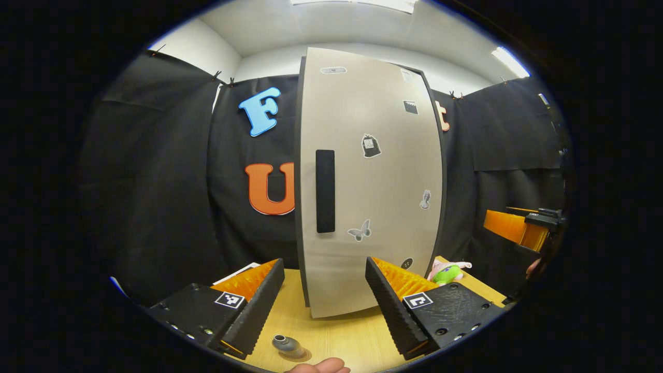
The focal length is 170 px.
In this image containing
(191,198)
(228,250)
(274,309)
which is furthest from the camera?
(228,250)

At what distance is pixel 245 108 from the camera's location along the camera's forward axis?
0.790m

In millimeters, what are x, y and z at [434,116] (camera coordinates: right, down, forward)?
(275, -214, 336)

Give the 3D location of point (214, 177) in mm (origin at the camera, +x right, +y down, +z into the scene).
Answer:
(-642, -65, 762)

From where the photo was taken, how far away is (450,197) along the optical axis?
33.11 inches

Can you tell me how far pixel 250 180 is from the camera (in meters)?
0.781

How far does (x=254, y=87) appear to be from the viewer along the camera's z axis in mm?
790

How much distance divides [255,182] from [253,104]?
54.0cm

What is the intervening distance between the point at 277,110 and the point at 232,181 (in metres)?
0.509

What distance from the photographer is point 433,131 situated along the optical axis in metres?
0.336

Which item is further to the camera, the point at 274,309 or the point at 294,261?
the point at 294,261

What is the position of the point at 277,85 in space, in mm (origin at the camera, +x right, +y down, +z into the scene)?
(-324, -726, 807)

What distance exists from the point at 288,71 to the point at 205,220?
45.33 inches

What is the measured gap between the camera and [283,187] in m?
0.786

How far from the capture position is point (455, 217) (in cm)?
85.0

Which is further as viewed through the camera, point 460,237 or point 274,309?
point 460,237

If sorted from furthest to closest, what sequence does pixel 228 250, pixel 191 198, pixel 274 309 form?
pixel 228 250 > pixel 191 198 > pixel 274 309

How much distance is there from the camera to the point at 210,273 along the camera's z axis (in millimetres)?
644

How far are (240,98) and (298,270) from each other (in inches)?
47.44

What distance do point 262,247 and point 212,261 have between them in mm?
347

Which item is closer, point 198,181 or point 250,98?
point 198,181

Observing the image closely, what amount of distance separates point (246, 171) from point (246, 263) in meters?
0.609

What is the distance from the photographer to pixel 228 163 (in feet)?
2.538
